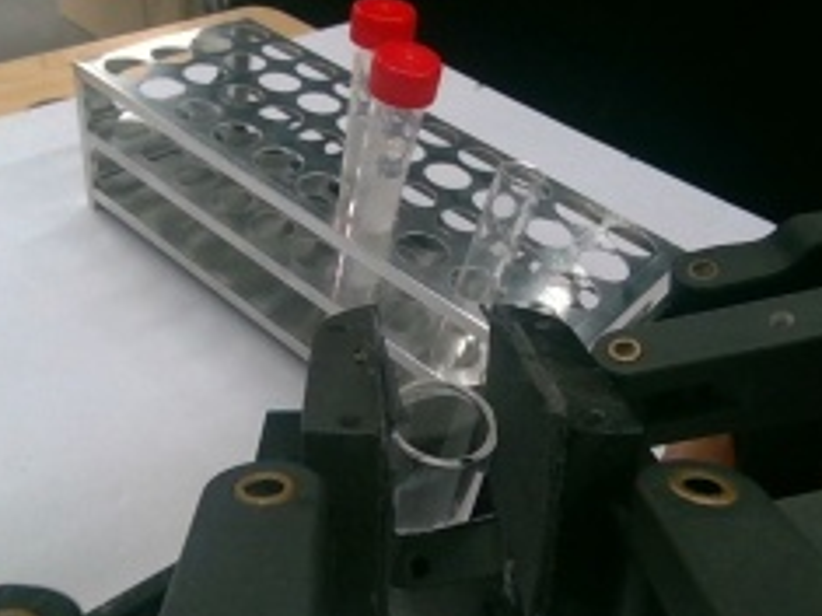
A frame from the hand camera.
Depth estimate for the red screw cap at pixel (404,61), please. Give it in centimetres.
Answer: 21.9
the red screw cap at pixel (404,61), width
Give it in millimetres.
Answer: 19
